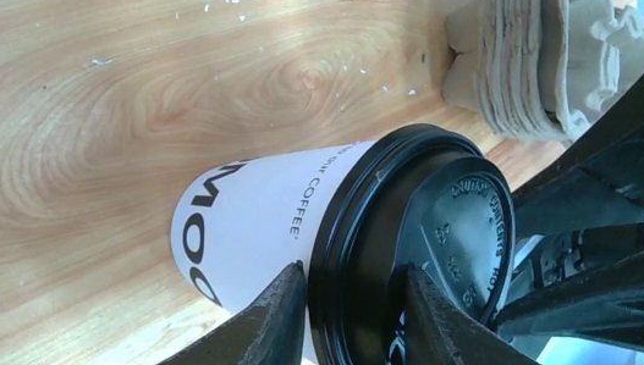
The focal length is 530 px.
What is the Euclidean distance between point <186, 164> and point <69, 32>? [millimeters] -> approx. 65 mm
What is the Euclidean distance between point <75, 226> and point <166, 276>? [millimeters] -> approx. 43 mm
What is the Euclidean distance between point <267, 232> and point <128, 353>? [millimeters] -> approx. 94 mm
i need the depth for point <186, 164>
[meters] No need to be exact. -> approx. 0.23 m
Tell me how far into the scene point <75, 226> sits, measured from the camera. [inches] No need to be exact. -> approx. 8 in
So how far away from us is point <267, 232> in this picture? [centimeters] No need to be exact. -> approx. 17 cm
